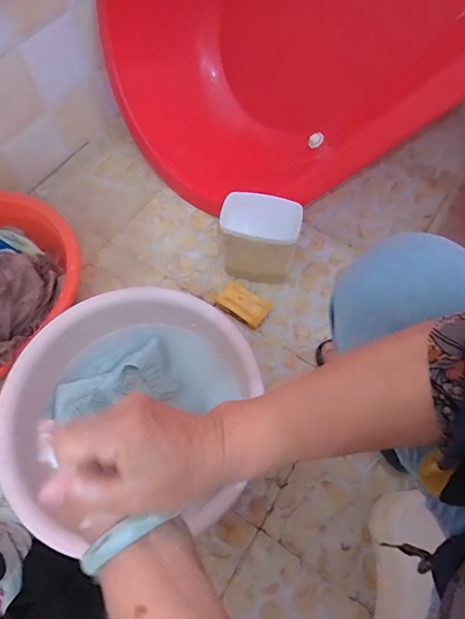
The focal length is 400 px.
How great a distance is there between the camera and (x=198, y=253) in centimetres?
87.0

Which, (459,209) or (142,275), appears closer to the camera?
(142,275)

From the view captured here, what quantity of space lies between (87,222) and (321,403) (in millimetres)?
795

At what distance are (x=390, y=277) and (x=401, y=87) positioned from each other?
668 mm

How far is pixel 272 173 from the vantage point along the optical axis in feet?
3.428

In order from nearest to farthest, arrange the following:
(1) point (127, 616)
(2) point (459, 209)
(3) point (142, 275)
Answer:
(1) point (127, 616) → (3) point (142, 275) → (2) point (459, 209)

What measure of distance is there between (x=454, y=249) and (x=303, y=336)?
48.6cm

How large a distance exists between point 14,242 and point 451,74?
2.844 feet

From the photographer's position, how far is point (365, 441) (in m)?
0.267

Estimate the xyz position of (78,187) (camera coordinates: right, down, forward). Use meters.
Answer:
(-0.375, -0.298, 0.963)

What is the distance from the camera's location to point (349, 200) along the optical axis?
0.947 metres

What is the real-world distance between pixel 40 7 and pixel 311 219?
2.340 ft

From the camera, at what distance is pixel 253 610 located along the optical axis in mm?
607

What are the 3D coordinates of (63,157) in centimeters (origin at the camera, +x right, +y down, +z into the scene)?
(-40.9, -36.8, 95.7)

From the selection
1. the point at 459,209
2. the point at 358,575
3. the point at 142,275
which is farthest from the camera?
the point at 459,209

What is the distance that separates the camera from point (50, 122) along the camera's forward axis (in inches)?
34.94

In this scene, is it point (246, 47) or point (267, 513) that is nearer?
point (267, 513)

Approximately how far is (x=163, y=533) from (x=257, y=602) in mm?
458

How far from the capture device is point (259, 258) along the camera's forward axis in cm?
77.7

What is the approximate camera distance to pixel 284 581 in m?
0.616

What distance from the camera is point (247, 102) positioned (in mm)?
969

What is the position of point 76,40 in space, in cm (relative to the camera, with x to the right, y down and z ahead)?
(-33.7, -58.3, 85.7)

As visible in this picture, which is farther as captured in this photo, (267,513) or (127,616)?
(267,513)
